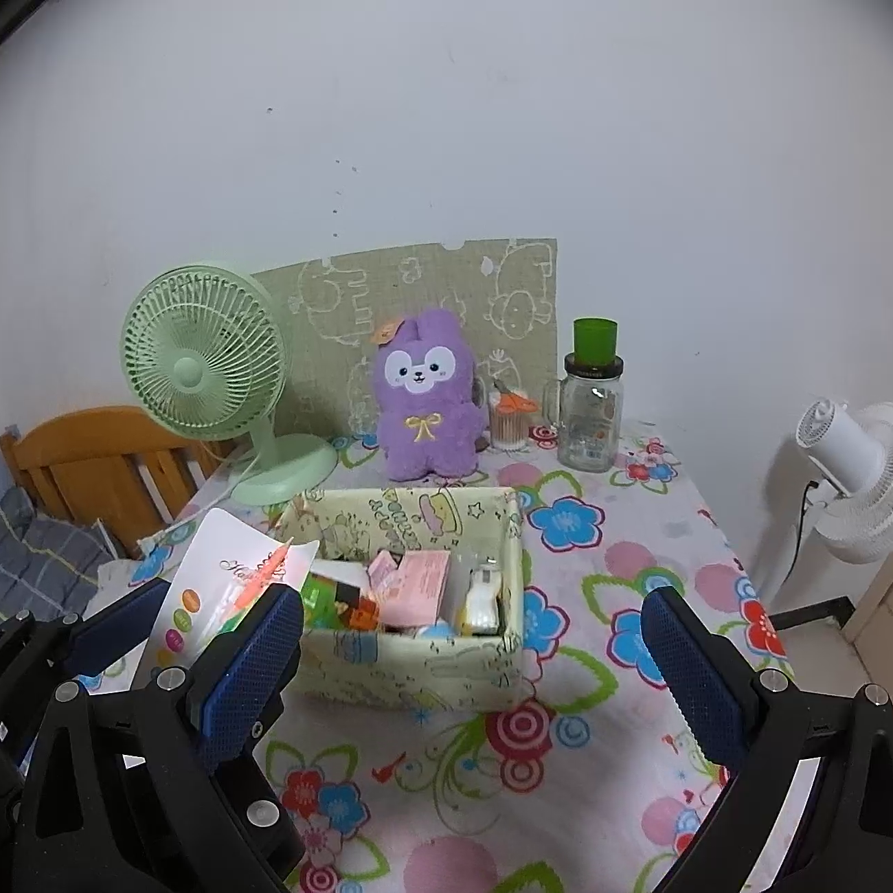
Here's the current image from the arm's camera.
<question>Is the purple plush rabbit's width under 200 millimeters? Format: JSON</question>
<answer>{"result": true}</answer>
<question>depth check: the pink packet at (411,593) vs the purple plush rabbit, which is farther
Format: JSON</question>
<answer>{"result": "purple plush rabbit"}</answer>
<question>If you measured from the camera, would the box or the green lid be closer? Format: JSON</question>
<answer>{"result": "box"}</answer>
